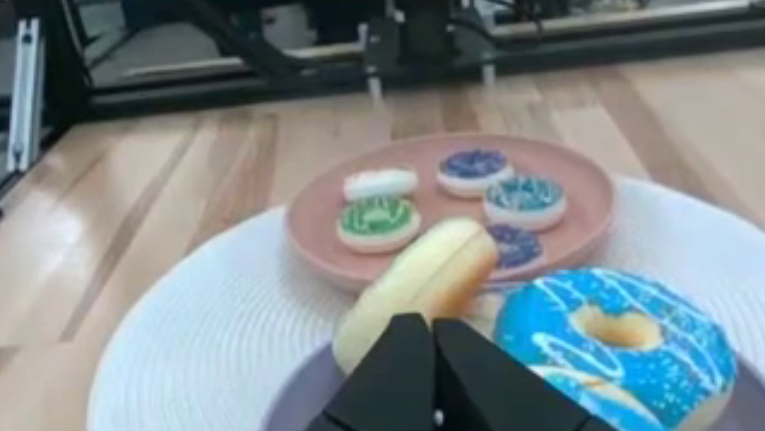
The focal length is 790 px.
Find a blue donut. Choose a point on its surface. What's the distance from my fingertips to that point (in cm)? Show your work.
Where the fingertips would meet: pixel (428, 346), depth ≈ 10.9 cm
Blue donut: pixel (674, 374), depth ≈ 24.8 cm
Forward = object depth − fingertip depth = 24.8 − 10.9 = 13.9 cm
Right of the fingertips ≈ 9.2 cm
Down from the fingertips ≈ 3.3 cm
Straight-line distance = √(forward² + right² + down²) = √(13.9² + 9.2² + 3.3²) = 17.0 cm
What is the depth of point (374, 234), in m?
0.453
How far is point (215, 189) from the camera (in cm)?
58.6
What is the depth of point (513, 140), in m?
0.530
